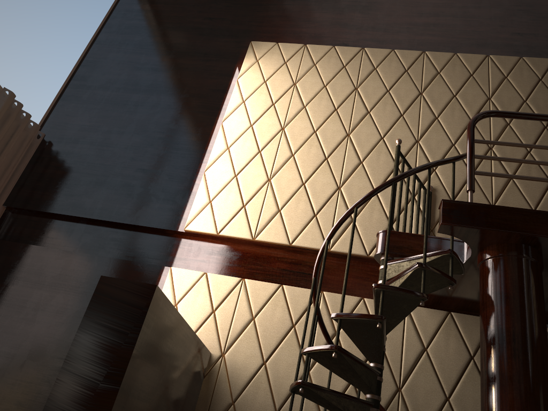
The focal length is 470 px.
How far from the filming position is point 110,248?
4004 millimetres

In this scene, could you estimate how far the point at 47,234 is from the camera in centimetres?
415

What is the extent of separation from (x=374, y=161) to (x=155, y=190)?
193cm

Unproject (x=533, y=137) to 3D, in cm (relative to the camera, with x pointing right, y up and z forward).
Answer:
(222, 58, 405)

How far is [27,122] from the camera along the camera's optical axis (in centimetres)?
444

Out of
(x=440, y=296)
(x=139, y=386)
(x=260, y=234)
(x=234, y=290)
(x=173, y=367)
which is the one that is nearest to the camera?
(x=139, y=386)

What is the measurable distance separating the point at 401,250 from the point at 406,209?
1.71 feet

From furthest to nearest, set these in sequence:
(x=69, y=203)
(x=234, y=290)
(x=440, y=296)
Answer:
(x=69, y=203) → (x=234, y=290) → (x=440, y=296)

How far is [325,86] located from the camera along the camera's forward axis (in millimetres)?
4640

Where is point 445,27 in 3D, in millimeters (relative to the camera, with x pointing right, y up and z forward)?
(1790, 1863, 4953)

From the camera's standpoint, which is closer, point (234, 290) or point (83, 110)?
point (234, 290)

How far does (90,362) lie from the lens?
215 cm

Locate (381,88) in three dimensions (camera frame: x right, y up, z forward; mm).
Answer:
(1027, 1124, 4541)

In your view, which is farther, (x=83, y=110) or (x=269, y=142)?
(x=83, y=110)

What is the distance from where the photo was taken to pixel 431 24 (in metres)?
4.99

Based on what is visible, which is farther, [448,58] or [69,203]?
[448,58]

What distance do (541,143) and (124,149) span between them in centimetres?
371

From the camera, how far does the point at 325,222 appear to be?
381cm

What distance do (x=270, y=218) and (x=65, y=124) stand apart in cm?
242

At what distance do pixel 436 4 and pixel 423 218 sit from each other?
2.83 m

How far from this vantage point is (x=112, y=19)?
5622mm

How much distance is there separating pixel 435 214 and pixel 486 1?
283 centimetres

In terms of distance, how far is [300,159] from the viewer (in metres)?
4.18
